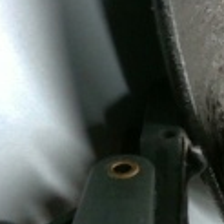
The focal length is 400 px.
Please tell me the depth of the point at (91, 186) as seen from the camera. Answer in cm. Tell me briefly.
The estimated depth of the point at (91, 186) from the camera is 6.6 cm.
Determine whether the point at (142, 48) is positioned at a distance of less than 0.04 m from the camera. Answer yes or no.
no
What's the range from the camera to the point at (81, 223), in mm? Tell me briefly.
The estimated depth of the point at (81, 223) from the camera is 59 mm.
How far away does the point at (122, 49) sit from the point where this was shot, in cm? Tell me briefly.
The distance from the camera to the point at (122, 49) is 10.1 cm.
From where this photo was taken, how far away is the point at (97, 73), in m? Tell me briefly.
The point at (97, 73) appears at a camera distance of 0.096 m.
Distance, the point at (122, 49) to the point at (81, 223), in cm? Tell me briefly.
Between the point at (122, 49) and the point at (81, 223), the distance is 5.3 cm.
